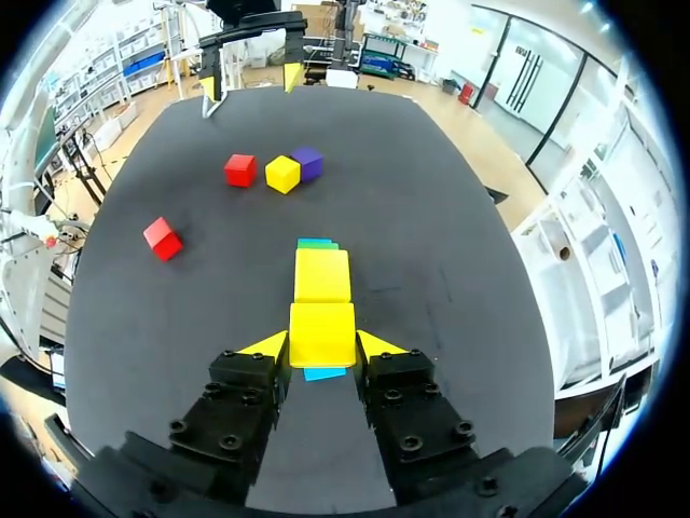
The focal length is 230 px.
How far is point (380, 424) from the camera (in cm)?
6.2
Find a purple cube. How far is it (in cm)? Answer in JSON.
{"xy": [307, 157], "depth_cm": 26.4}
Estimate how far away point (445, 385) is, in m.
0.17
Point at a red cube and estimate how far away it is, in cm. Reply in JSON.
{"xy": [164, 242], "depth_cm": 18.9}
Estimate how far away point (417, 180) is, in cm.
31.4
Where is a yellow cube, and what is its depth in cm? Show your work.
Location: (321, 328)
Endpoints: (289, 335), (354, 335)
Size in the image = 354 - 289 = 65 px
Real size ~ 3.2 cm
Distance = focal length * real size / size in the image = 230 * 3.2 / 65 = 11.3 cm
